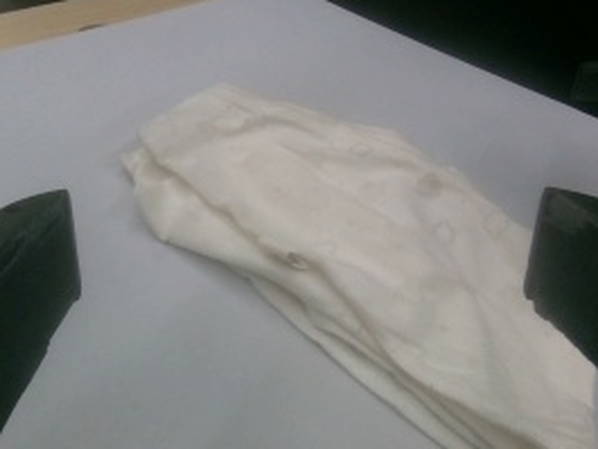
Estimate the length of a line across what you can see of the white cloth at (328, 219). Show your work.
True size ≈ 26.3 cm
Opposite edges: (176, 107), (591, 413)
Apparent size = √((591 − 176)² + (413 − 107)²) = 516 px
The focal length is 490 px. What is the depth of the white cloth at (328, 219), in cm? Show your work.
Distance from the camera = focal length × true size ÷ apparent size = 490 × 26.3 ÷ 516 = 25.0 cm
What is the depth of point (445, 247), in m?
0.254
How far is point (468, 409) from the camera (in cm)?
20.4
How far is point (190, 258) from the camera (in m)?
0.251
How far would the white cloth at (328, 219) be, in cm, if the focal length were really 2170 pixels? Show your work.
Distance from the camera = focal length × true size ÷ apparent size = 2170 × 26.3 ÷ 516 = 110.6 cm
